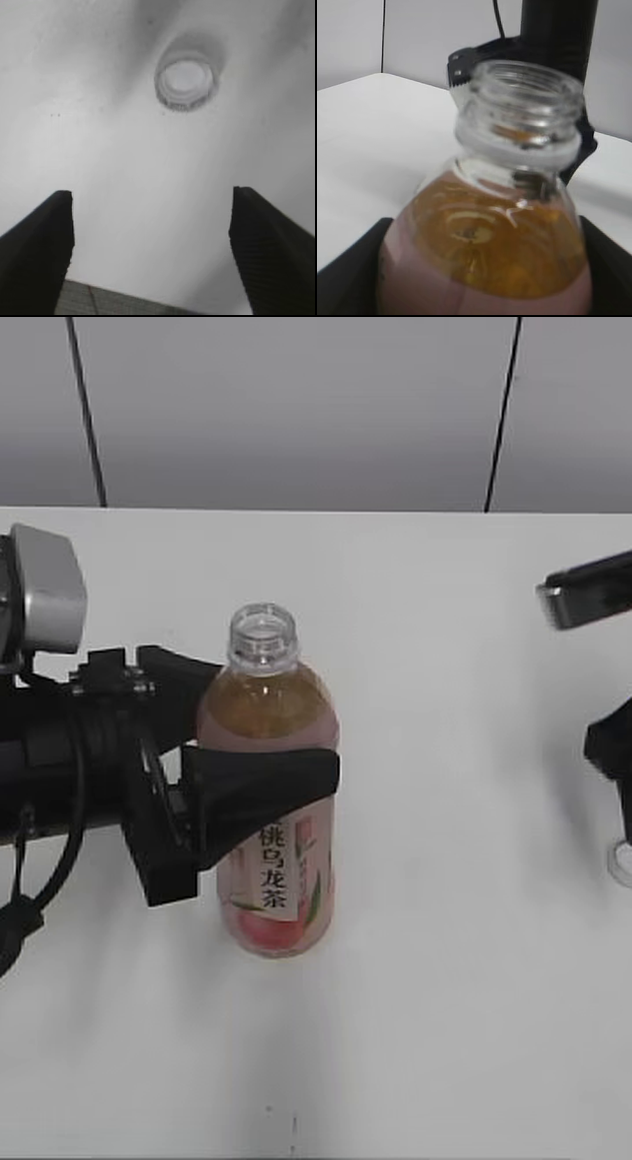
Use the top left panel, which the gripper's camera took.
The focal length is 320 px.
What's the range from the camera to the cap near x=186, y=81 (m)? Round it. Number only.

0.16

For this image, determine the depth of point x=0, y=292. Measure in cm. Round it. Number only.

7

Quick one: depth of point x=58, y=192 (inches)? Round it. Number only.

5

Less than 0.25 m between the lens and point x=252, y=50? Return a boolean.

true

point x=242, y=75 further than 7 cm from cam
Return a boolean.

true

